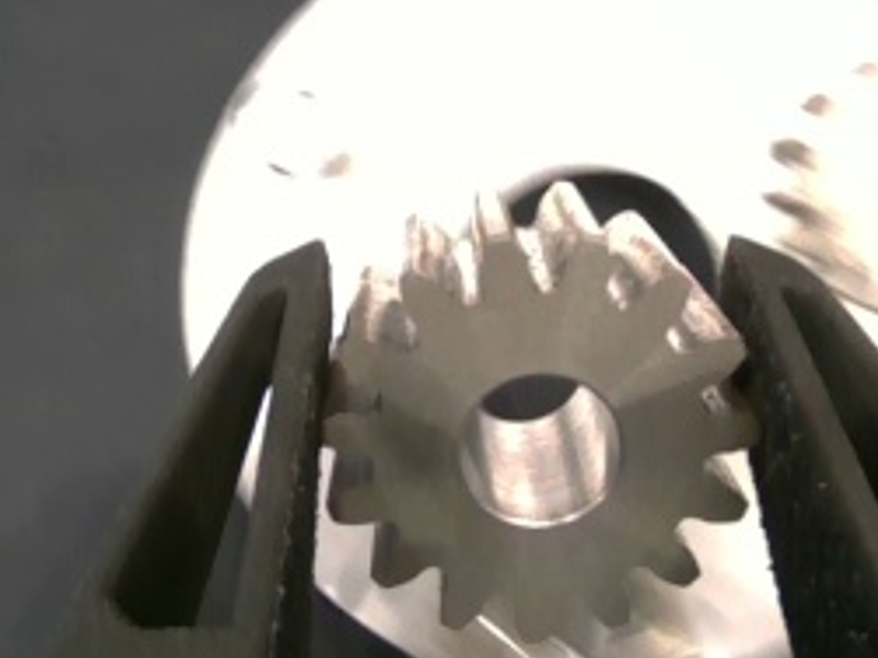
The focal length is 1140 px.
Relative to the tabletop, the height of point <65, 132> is 0 mm.
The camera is 205 mm above the tabletop.
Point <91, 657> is 137 mm above the tabletop.
